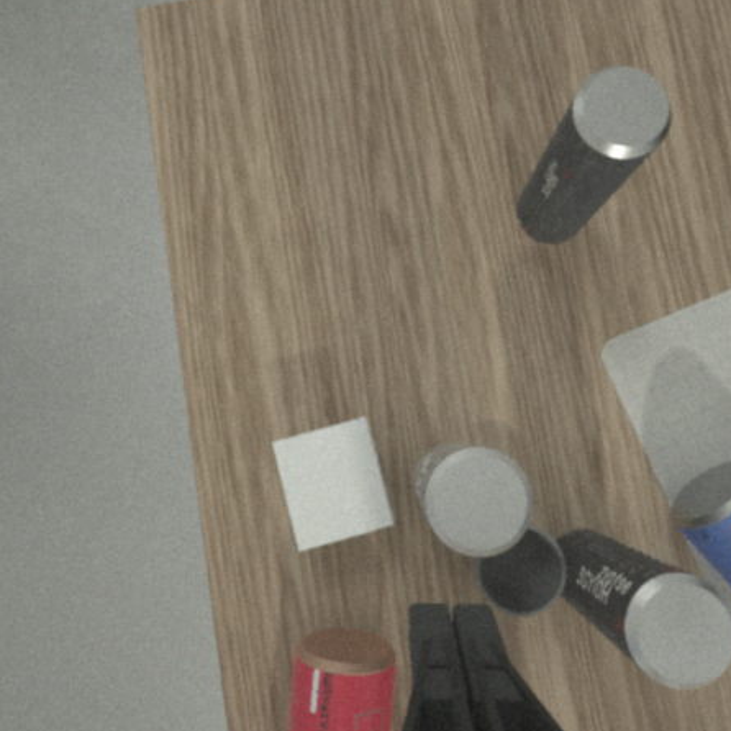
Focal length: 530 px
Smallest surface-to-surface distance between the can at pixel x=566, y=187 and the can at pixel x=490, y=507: 0.168 m
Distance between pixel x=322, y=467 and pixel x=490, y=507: 0.133 m
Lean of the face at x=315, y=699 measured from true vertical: 63 degrees
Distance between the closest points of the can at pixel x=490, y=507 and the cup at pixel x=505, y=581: 0.011 m
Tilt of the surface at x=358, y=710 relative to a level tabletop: 20 degrees
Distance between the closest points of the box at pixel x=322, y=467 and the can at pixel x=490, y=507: 0.019 m
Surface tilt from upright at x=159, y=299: 90 degrees
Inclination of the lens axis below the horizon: 82 degrees
